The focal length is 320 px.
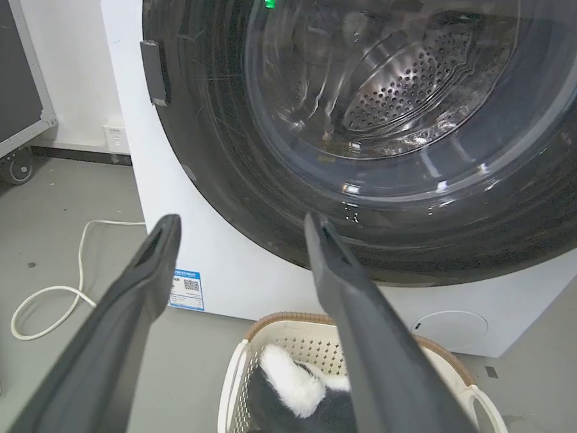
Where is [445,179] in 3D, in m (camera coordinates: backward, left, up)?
(-0.387, -0.183, 0.044)

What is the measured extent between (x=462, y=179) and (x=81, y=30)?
1025 mm

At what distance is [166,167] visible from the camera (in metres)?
0.395

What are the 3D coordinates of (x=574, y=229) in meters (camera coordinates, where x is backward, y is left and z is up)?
(-0.341, -0.292, -0.013)

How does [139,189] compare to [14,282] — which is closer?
[139,189]

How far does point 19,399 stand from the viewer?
459 millimetres

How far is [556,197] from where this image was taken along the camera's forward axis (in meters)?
0.332

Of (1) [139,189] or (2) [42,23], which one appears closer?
(1) [139,189]

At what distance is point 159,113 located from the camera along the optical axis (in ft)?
1.051

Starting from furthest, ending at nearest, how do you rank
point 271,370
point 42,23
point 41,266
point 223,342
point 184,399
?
point 42,23 > point 41,266 > point 223,342 > point 184,399 > point 271,370

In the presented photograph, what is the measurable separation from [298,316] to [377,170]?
0.230 meters

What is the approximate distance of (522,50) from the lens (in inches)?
12.67

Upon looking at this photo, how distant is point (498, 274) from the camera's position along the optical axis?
384 millimetres

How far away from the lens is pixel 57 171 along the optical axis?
1012mm

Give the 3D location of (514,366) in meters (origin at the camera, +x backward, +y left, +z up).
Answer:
(-0.605, -0.407, -0.272)

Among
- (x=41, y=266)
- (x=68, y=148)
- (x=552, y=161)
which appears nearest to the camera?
(x=552, y=161)

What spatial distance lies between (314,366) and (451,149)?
1.144ft

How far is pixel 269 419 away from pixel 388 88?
43.9cm

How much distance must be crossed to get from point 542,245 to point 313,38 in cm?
32.9

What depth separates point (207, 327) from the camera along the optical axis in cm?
59.5

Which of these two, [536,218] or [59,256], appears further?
[59,256]

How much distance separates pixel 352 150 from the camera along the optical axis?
40.2 centimetres

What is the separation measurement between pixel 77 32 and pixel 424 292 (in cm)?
107.9
